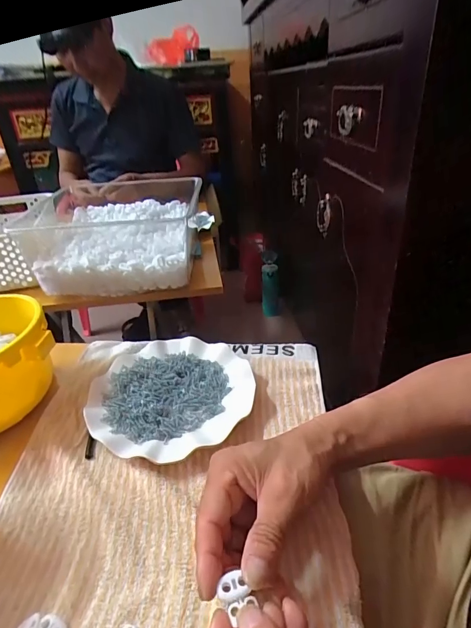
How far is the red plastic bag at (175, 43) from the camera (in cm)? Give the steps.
Edge pixels: (148, 60), (198, 35)
Physical size ≈ 21.7 cm
Size in the image = √((198 − 148)² + (60 − 35)²) = 56 px
Focal length ≈ 380 px
Depth = focal length × physical size / size in the image = 380 × 21.7 / 56 = 147.2 cm
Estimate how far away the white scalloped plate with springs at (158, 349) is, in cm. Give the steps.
Edge pixels: (87, 400), (254, 400)
Physical size ≈ 19.3 cm
Size in the image = 254 − 87 = 167 px
Depth = focal length × physical size / size in the image = 380 × 19.3 / 167 = 43.9 cm
